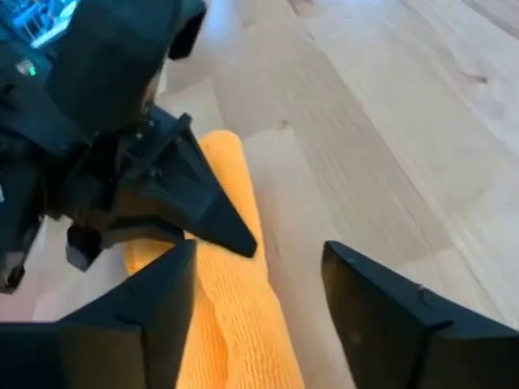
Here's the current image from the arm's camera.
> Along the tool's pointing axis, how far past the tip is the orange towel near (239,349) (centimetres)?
~3.3 cm
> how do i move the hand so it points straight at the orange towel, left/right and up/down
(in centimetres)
left: 0.6 cm; down: 6.8 cm
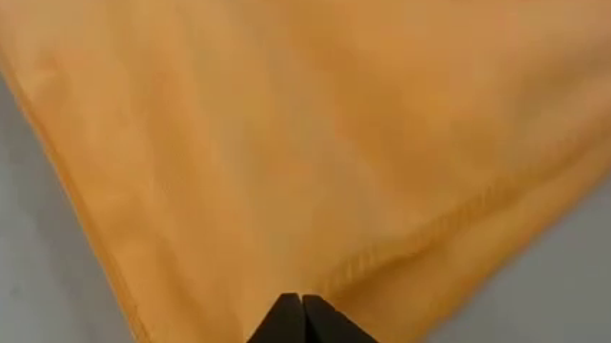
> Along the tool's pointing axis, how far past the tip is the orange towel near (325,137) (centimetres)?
~7.2 cm
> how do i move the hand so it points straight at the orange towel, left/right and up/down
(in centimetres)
right: 1.1 cm; up: 3.0 cm
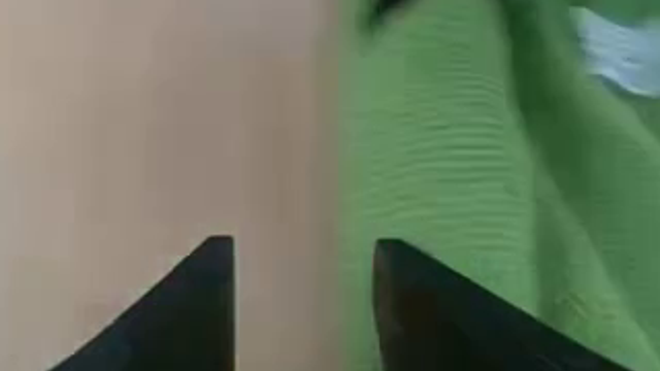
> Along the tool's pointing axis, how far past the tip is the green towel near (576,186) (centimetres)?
~4.2 cm
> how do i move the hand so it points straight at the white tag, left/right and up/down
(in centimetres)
right: 8.9 cm; up: 2.2 cm
